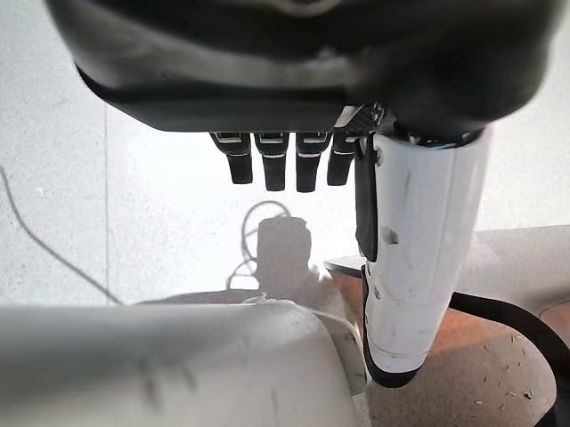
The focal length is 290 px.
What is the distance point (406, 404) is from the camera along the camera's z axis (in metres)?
0.425

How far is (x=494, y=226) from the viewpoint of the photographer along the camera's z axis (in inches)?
19.99

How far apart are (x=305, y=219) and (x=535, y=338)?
15.09 inches

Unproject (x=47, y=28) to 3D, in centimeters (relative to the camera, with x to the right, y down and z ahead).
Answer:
(-49.3, -36.7, 58.3)

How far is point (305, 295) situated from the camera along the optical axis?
1.491ft

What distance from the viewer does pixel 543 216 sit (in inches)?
20.28

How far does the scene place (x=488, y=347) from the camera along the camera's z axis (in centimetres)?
46.2

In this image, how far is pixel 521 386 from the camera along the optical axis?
1.468 feet

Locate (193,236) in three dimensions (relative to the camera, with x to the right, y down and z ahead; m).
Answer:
(-0.162, 0.044, 0.478)

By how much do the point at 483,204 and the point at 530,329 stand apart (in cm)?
47.2

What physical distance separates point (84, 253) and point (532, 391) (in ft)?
2.421

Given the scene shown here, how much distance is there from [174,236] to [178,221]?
2.5 cm

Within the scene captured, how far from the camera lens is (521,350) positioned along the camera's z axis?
463 mm

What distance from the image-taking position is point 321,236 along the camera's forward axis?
482mm

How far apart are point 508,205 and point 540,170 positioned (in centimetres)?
10.3

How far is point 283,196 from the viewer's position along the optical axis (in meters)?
0.503

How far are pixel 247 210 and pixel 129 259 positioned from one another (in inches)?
7.89

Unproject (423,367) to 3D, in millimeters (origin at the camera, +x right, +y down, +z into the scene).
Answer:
(203, 243, 442)
